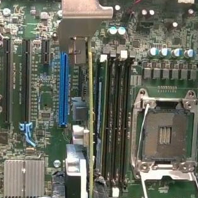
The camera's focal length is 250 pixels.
The motherboard at x=41, y=123 appears at a camera distance of 268 mm.
The distance separating the motherboard at x=41, y=123 and the spot at pixel x=95, y=44 is roughly 106 mm.
The distance between the camera and the spot at pixel x=145, y=149 comes out to 287 mm.
